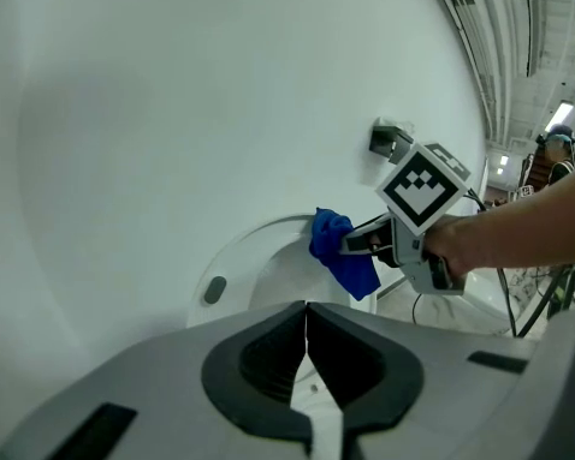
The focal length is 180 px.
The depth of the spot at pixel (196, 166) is 381 millimetres.
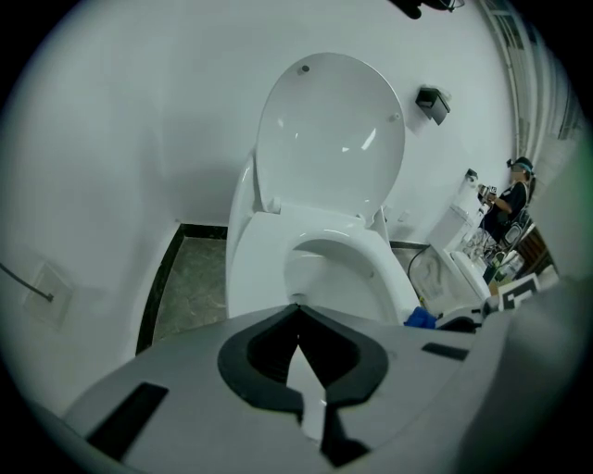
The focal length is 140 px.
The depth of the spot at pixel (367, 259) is 304 millimetres.
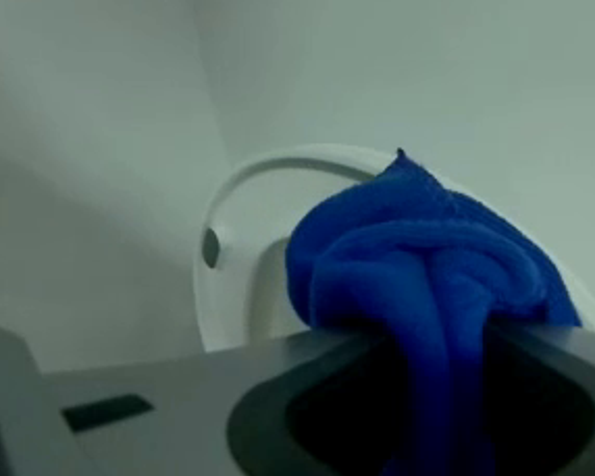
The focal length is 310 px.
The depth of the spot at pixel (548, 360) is 59 millimetres.
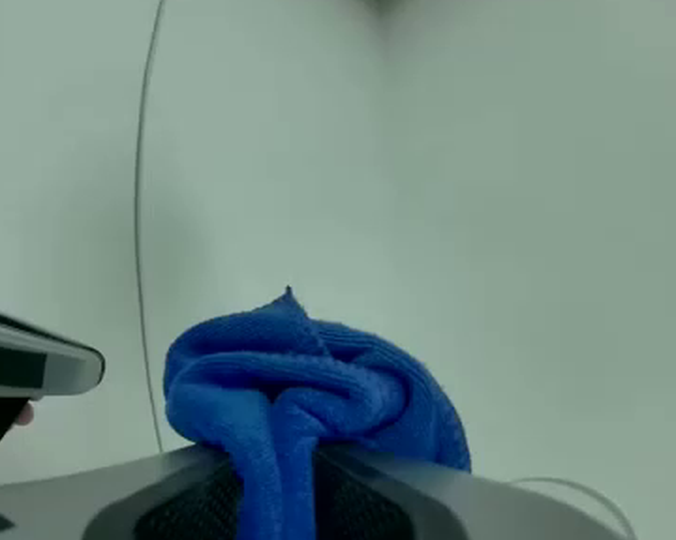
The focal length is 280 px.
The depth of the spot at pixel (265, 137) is 615 millimetres.
